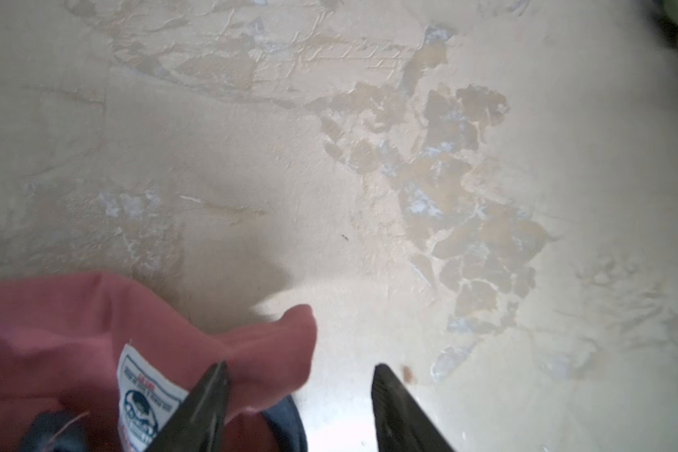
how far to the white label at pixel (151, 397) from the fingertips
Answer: Measured at the fingertips, my distance to the white label at pixel (151, 397) is 0.057 m.
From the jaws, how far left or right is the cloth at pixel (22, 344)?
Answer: Measured sideways from the fingers, the position of the cloth at pixel (22, 344) is 0.124 m to the left.
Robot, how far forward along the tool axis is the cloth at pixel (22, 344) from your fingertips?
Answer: The cloth at pixel (22, 344) lies ahead of the gripper tips, along the gripper axis, by 0.028 m.
